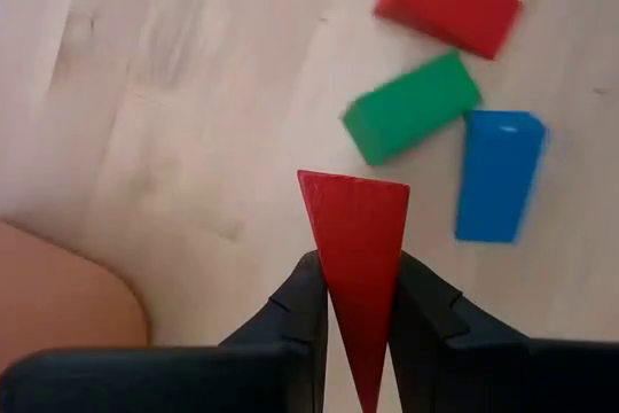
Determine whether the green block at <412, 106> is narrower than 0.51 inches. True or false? false
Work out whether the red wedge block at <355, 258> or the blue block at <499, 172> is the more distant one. The more distant is the blue block.
